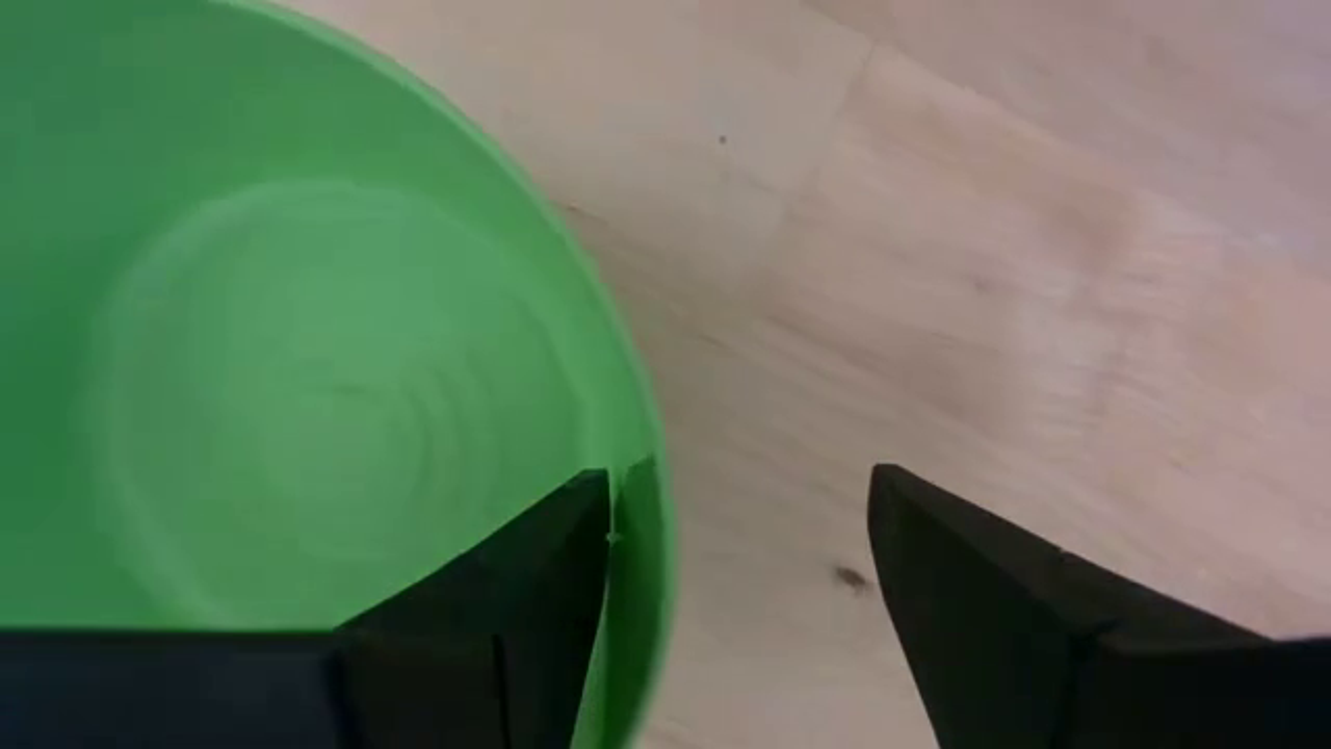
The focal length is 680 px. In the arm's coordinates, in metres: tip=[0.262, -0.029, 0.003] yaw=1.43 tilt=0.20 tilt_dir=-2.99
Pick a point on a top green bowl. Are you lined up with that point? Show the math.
Top green bowl: pixel (321, 367)
Where the gripper would land: (732, 477)
Gap right in the image ≈ -0.070 m
Gap up in the image ≈ 0.019 m
Image right, in the arm's axes = (cos(yaw), sin(yaw)) = (cos(1.43), sin(1.43)) = (0.140, 0.990)
Image up, in the arm's axes = (-sin(yaw), cos(yaw)) = (-0.990, 0.140)
Move = gap right × image right + gap up × image up = -0.070 × (0.140, 0.990) + 0.019 × (-0.990, 0.140) = (-0.029, -0.067) m
Goal = tip + move = (0.262, -0.029) + (-0.029, -0.067) = (0.233, -0.096) m
Distance to move = √((-0.029)² + (-0.067)²) = 0.073 m
Lined up (within 0.02 m)? 0.073 ≥ 0.02, so no
